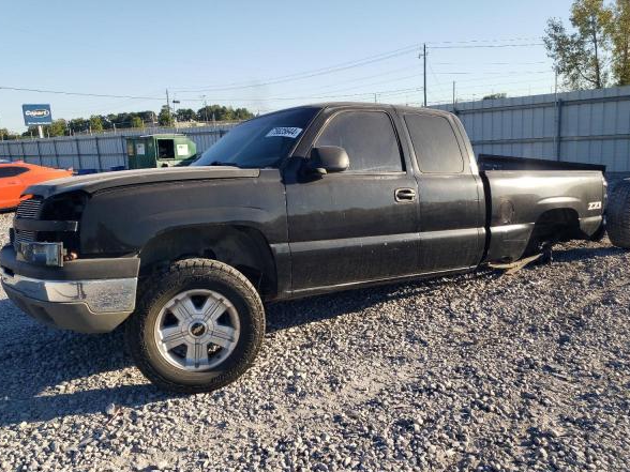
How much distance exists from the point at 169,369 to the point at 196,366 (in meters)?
0.19

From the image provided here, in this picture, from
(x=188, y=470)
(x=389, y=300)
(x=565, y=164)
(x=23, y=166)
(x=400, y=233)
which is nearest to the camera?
(x=188, y=470)

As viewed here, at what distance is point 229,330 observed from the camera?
3.32m

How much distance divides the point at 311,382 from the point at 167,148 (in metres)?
17.6

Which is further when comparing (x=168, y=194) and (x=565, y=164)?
(x=565, y=164)

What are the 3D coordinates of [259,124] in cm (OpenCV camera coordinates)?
(-47, -96, 447)

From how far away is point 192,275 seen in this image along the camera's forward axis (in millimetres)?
3178

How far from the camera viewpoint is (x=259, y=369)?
361 centimetres

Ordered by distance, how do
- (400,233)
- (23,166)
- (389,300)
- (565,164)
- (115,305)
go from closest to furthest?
(115,305) → (400,233) → (389,300) → (565,164) → (23,166)

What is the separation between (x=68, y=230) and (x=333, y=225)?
5.76 ft

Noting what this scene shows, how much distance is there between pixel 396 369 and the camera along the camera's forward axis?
351 cm

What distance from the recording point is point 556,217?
566 cm

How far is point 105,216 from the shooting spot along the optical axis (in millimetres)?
3054

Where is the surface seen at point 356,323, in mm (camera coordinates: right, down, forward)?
(348, 740, 4389)

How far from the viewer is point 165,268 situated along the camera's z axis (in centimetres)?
322

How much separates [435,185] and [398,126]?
58 cm

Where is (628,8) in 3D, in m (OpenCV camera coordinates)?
(19.04, -13.87, 31.85)

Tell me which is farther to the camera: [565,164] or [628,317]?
[565,164]

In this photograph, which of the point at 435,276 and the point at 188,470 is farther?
the point at 435,276

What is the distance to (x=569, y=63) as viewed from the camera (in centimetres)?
3488

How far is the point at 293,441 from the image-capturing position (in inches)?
106

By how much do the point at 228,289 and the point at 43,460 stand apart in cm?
132

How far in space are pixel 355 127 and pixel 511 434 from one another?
8.14ft
